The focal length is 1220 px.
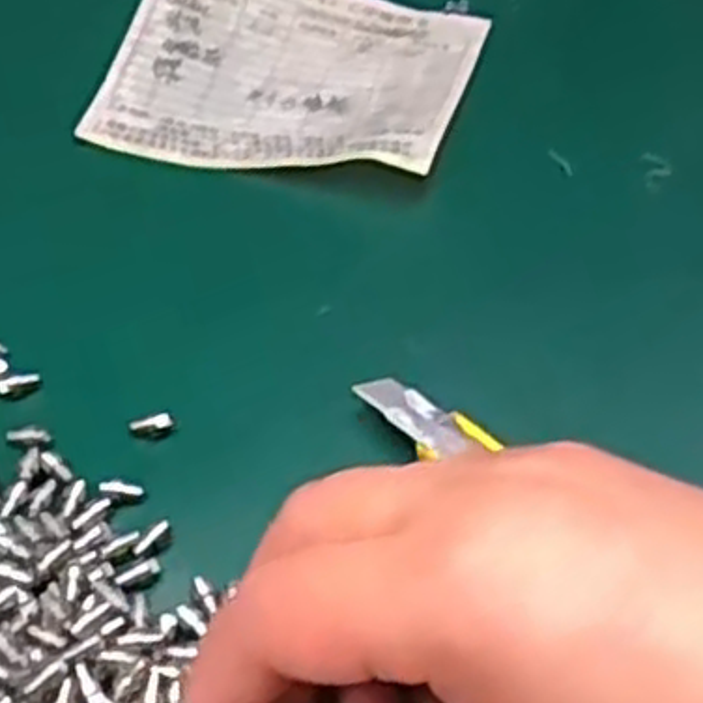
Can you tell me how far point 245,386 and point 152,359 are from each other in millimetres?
27

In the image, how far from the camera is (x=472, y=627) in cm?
19.8

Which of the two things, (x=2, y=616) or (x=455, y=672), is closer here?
(x=455, y=672)

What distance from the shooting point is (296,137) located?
369mm

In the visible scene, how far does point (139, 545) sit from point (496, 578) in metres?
0.113

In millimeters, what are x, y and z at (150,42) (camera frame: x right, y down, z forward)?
(-63, -98, 392)

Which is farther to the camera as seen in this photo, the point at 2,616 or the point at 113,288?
the point at 113,288

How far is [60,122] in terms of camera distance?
37.4 centimetres

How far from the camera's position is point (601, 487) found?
0.213 meters

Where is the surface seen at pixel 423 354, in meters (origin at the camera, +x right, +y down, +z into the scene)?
(0.019, 0.001, 0.322)

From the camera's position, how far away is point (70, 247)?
345 mm

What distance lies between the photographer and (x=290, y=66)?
0.390 meters

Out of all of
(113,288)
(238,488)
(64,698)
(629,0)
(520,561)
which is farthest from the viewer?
(629,0)

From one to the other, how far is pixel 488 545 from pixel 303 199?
0.565 ft

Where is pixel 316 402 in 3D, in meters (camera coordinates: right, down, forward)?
(-0.008, 0.013, 0.308)

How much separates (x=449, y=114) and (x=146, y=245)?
97 mm

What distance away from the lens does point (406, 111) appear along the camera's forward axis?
1.204 feet

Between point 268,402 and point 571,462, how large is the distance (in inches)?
4.35

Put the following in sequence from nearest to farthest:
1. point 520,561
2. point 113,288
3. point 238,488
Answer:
point 520,561
point 238,488
point 113,288

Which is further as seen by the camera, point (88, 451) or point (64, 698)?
point (88, 451)

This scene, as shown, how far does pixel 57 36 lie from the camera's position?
0.407 meters

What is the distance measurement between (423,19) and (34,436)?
0.639 ft

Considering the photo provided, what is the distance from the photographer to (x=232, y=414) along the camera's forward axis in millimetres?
311
